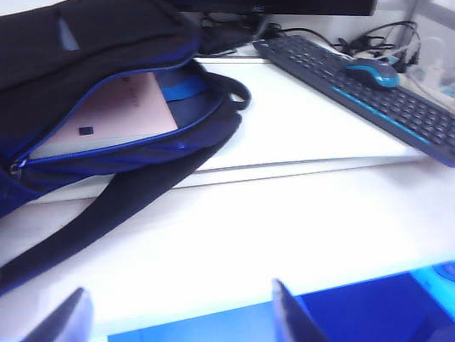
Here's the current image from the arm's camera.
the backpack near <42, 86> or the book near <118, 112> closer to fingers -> The backpack.
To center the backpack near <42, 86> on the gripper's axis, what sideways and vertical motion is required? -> 15.8 cm to the left; 5.4 cm down.
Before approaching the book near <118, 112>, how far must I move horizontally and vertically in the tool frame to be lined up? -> 11.7 cm to the left; 12.1 cm down.
